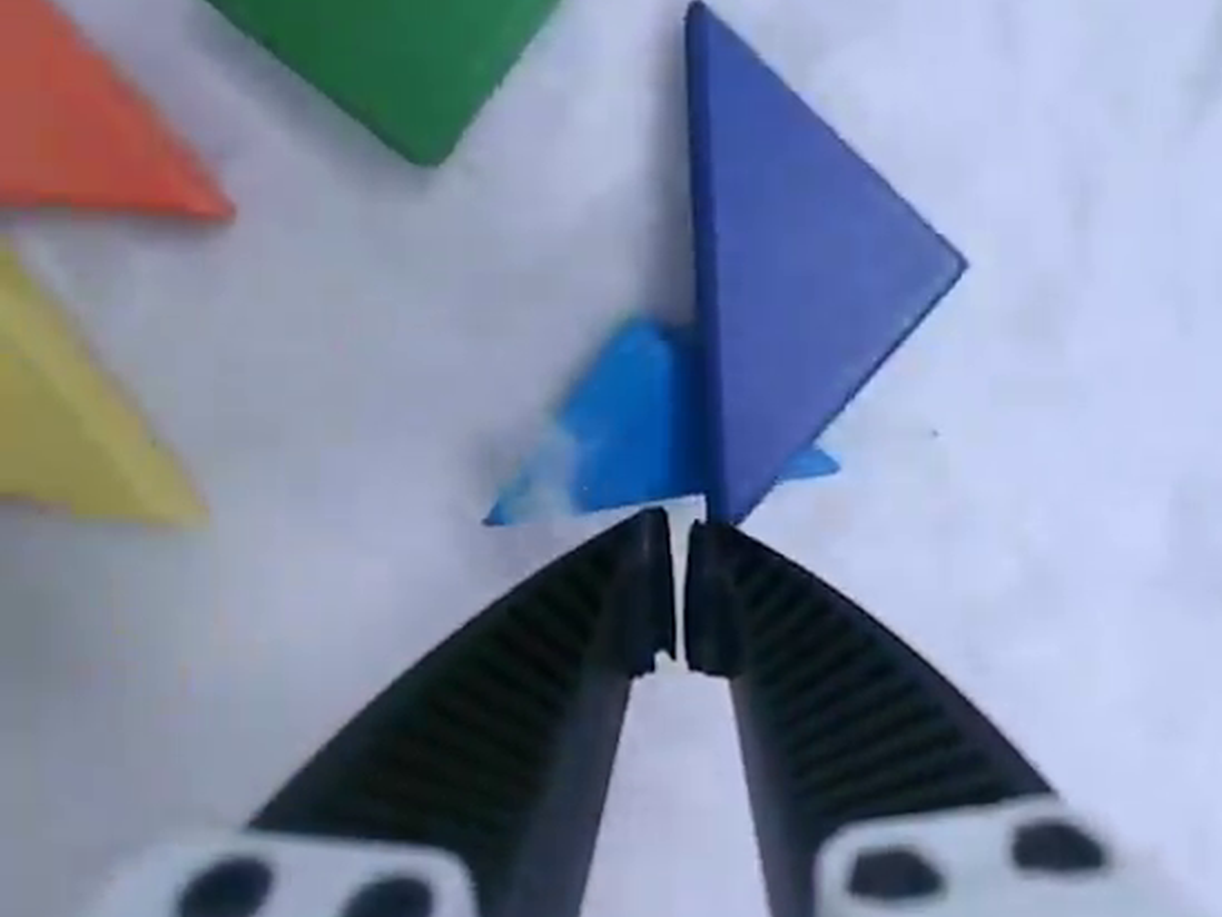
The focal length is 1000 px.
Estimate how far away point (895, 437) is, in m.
0.139
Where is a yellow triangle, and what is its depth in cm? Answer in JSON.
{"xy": [81, 455], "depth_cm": 13.8}
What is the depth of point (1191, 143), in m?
0.131
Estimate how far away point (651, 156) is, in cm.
13.3
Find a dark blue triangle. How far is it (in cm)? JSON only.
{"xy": [824, 268], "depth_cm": 12.6}
